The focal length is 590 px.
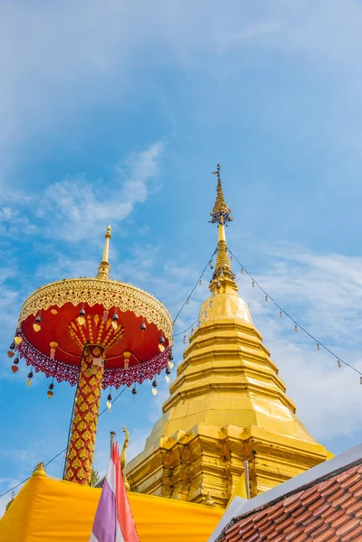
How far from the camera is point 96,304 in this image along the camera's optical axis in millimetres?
8055

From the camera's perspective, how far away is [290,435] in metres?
12.7

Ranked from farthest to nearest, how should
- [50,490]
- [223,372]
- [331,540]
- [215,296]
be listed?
[215,296]
[223,372]
[50,490]
[331,540]

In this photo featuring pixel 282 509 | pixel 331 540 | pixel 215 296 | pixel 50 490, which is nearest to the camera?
pixel 331 540

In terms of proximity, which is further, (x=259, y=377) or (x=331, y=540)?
(x=259, y=377)

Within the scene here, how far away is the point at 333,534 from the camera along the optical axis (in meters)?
3.55

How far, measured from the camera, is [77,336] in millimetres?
8461

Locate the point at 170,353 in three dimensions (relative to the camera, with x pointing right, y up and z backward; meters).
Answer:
(-0.16, -1.27, -9.01)

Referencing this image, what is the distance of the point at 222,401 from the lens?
13.4 meters

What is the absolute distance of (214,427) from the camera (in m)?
12.3

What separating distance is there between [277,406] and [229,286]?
507 centimetres

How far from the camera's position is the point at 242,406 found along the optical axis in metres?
13.2

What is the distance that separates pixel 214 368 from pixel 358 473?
423 inches

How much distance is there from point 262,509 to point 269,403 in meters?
9.30

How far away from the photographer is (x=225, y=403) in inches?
526

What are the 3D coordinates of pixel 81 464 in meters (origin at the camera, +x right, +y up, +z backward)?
(-1.24, -2.44, -7.39)

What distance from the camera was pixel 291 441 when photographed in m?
12.3

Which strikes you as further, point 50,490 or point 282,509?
point 50,490

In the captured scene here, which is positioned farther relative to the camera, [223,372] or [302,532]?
[223,372]

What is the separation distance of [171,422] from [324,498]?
9.52 m

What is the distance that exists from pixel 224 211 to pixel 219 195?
93 cm

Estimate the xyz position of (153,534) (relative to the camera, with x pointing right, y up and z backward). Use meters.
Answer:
(-0.25, -2.43, -5.43)

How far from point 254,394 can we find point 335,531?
10.5 metres
